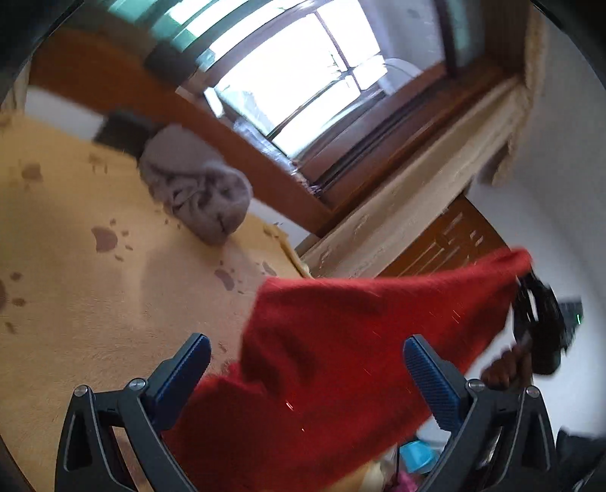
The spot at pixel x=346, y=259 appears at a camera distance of 978 mm.
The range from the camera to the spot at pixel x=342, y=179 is 888 mm.
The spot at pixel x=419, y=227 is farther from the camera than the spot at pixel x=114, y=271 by 835 mm.
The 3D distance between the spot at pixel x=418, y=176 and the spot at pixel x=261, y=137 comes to 651 mm.
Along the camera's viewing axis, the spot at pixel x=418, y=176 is 832 mm out.
